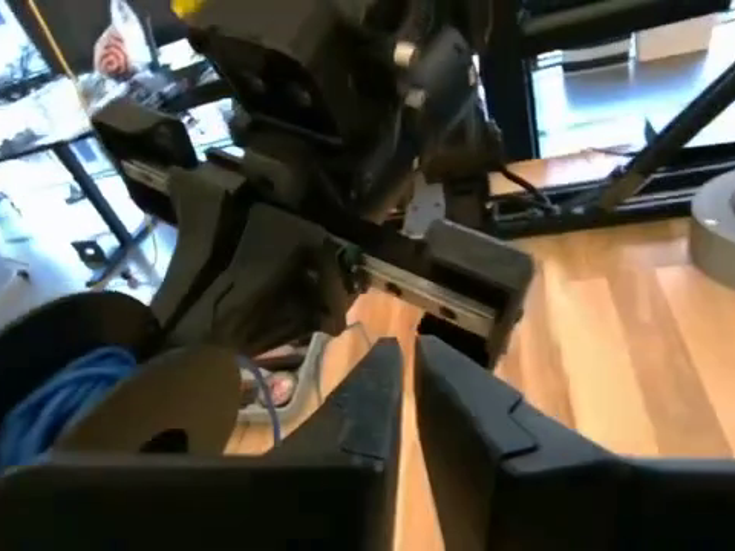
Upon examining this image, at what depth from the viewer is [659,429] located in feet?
1.196

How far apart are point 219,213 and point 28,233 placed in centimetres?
427.2

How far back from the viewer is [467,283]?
171 millimetres

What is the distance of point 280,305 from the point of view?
0.180 m

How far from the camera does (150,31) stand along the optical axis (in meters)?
3.075

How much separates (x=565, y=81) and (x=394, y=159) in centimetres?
302.8

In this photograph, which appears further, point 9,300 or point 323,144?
point 9,300

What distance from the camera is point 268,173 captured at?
18.6cm

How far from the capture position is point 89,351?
0.413 ft

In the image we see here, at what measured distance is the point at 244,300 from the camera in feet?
0.562

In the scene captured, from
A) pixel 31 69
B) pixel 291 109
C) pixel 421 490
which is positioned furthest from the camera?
pixel 31 69

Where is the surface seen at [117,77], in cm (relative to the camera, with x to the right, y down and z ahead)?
(-142.2, -112.5, 275.5)

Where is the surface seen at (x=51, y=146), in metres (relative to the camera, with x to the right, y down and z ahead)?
(-1.404, -0.574, 2.140)

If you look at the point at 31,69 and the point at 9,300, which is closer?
the point at 9,300

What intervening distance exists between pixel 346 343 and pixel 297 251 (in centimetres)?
36.3

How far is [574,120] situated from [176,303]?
8.534ft

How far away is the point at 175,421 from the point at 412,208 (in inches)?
20.35

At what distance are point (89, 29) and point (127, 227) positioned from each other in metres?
1.275

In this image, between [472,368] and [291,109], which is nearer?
[472,368]

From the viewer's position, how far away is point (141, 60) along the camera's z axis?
9.469 ft

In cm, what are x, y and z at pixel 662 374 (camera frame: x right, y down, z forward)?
(23.4, 7.9, 39.8)

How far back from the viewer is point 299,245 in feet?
0.575

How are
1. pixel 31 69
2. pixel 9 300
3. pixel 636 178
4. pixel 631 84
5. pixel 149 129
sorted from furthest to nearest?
pixel 31 69 → pixel 9 300 → pixel 631 84 → pixel 636 178 → pixel 149 129
